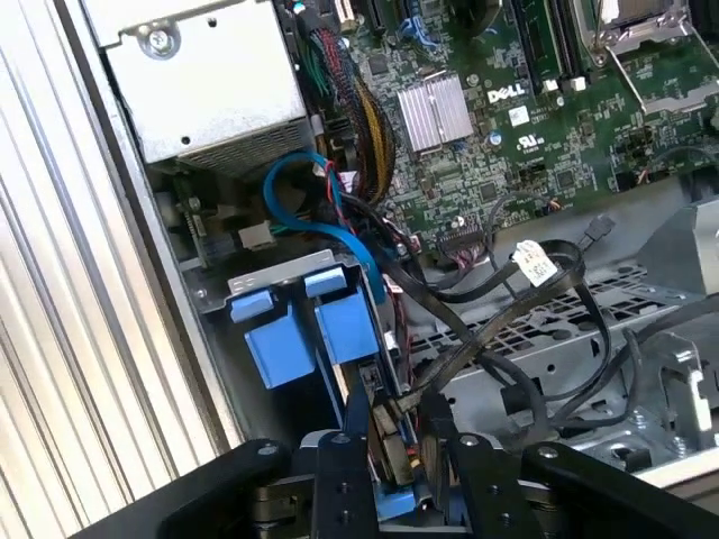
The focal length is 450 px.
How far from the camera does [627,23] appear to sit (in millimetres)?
305

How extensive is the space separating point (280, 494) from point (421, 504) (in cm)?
11.6

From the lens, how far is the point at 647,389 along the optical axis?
23.1 centimetres

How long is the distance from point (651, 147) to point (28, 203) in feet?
1.498

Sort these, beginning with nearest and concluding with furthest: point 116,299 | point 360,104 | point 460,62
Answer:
1. point 360,104
2. point 460,62
3. point 116,299

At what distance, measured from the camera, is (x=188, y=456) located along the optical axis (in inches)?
13.84

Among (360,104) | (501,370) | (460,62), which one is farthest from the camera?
(460,62)

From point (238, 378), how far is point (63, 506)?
274 millimetres

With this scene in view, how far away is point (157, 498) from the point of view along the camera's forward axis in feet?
0.286

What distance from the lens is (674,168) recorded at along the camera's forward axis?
1.063ft

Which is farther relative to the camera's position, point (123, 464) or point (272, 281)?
point (123, 464)

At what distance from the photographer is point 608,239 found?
33.7 centimetres

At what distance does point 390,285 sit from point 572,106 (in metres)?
0.191

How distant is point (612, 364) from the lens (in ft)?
0.786

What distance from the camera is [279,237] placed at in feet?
0.821

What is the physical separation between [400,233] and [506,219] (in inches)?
3.12

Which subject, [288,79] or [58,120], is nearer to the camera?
[288,79]

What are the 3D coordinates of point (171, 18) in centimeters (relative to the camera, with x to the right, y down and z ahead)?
(-6.8, -9.2, 15.7)

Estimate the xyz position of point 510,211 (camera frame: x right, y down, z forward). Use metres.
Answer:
(0.109, -0.046, 0.321)

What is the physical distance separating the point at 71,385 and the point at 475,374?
11.86 inches

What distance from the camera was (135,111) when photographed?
0.525ft

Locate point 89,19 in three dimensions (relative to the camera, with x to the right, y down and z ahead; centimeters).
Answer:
(-9.5, -8.9, 15.4)
